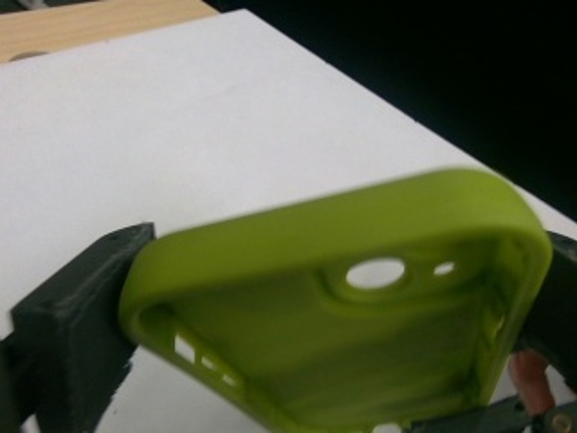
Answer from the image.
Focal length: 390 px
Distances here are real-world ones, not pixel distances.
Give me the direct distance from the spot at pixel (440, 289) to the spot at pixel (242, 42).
39.8 centimeters

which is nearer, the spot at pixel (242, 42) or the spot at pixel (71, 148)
The spot at pixel (71, 148)

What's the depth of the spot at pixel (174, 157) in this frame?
28.1 centimeters

